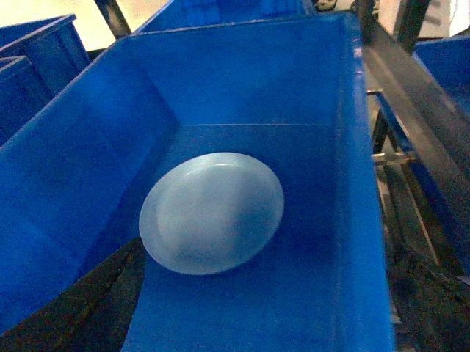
- lateral correction for the tray: left
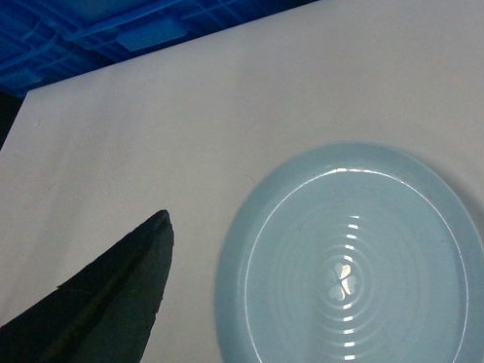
- lateral correction for the blue tray near column 354, row 261: right
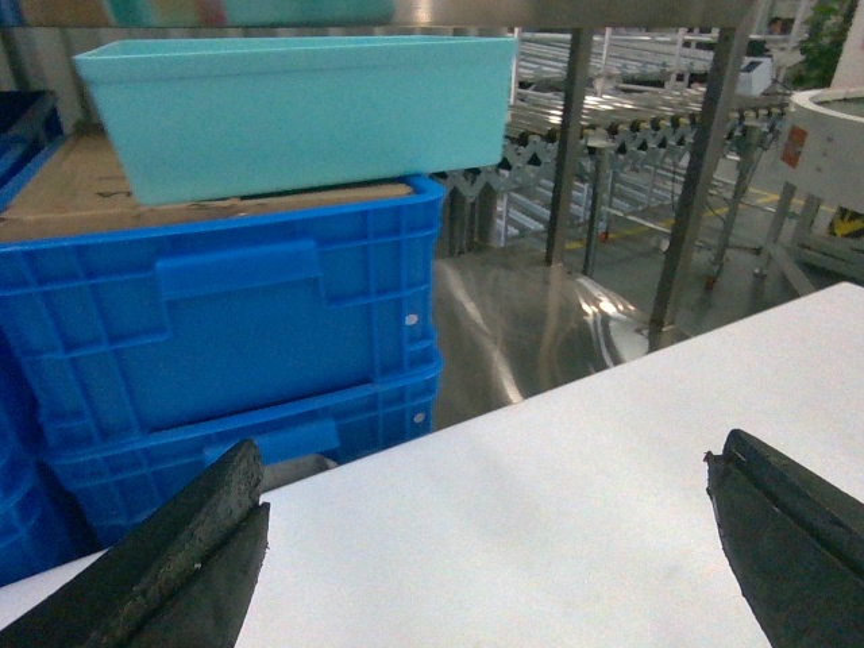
- lateral correction for the teal box: left
